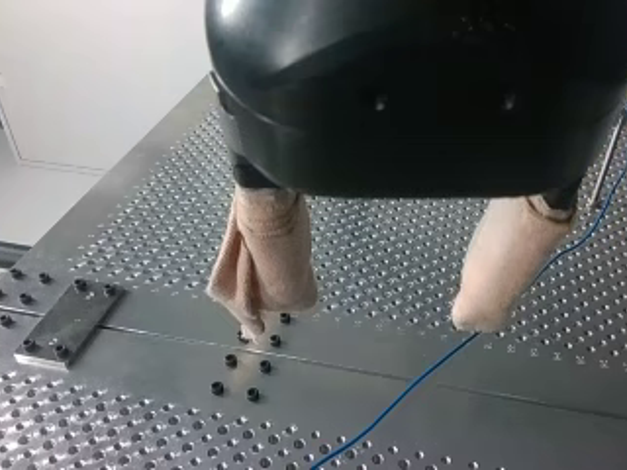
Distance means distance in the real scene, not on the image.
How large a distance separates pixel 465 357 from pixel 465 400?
1.87 inches

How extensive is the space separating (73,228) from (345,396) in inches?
14.82

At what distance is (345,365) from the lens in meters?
0.517

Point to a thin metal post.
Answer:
(614, 147)

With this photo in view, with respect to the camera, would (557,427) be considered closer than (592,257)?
Yes

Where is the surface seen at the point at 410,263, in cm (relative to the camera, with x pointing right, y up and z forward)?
(10.3, -3.0, 62.3)

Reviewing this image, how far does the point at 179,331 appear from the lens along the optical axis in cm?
55.2

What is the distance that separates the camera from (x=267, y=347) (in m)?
0.535

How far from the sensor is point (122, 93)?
1.807 metres

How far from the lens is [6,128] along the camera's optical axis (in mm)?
1998

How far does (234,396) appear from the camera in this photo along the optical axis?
492 millimetres

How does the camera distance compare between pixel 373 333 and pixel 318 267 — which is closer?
pixel 373 333

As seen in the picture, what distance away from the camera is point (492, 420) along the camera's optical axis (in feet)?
1.538

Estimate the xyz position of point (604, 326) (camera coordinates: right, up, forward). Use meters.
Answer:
(0.277, -0.087, 0.548)

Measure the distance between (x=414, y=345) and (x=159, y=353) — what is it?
226 millimetres

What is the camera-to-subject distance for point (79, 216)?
70.0 cm

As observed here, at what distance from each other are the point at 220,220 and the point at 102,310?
0.576ft

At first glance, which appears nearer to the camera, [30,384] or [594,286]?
[30,384]
